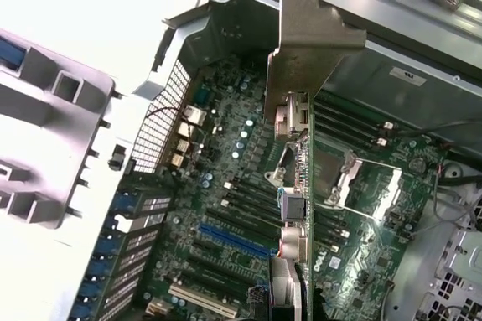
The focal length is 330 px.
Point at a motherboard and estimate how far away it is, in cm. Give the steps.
Position in the image: (371, 183)
Endpoints: (172, 170), (399, 261)
Size in the image = √((399 − 172)² + (261 − 170)²) = 245 px
Physical size ≈ 29.6 cm
Distance = focal length × physical size / size in the image = 330 × 29.6 / 245 = 39.9 cm
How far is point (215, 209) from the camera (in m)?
0.398
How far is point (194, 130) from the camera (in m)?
0.370
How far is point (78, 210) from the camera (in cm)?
41.9
